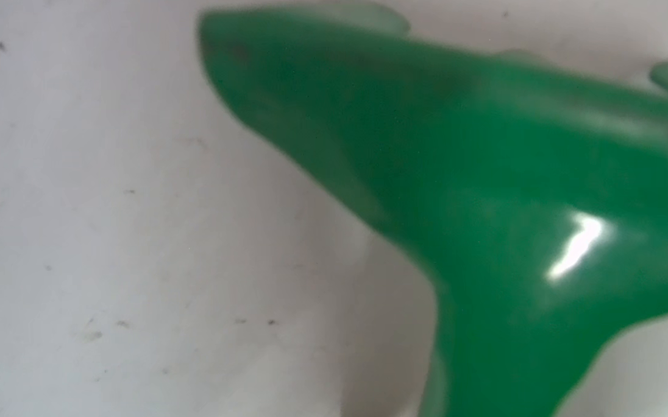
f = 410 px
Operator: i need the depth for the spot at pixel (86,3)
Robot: 0.079 metres
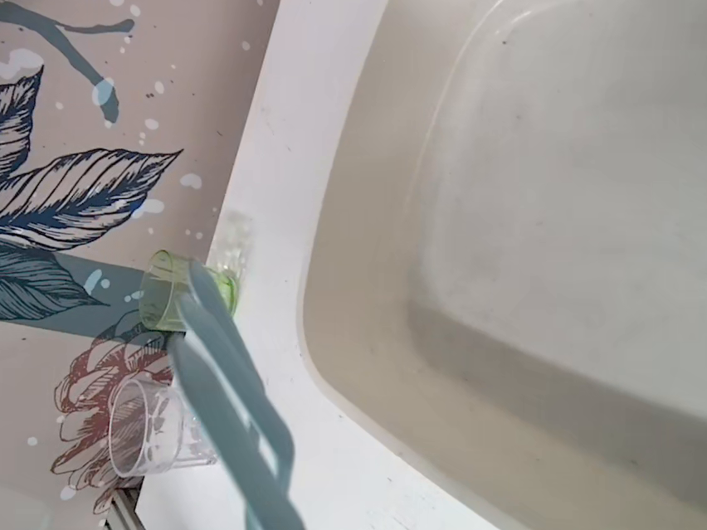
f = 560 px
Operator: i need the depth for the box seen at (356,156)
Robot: 0.372 metres
